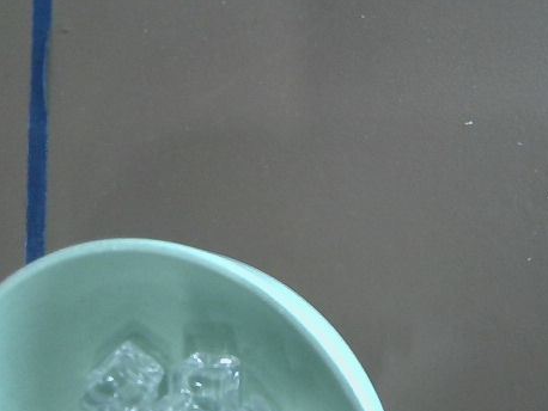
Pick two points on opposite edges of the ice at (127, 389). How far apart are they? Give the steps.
Physical size ≈ 2.1 cm
Edge pixels: (100, 363), (145, 407)
Size in the image = √((145 - 100)² + (407 - 363)²) = 63 px
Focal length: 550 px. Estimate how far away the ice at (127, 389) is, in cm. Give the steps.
Depth = focal length × physical size / size in the image = 550 × 2.1 / 63 = 18.3 cm
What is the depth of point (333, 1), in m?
0.22
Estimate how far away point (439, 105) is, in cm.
21.5
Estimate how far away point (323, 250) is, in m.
0.22
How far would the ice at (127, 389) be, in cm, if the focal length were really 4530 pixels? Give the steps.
Depth = focal length × physical size / size in the image = 4530 × 2.1 / 63 = 151.0 cm
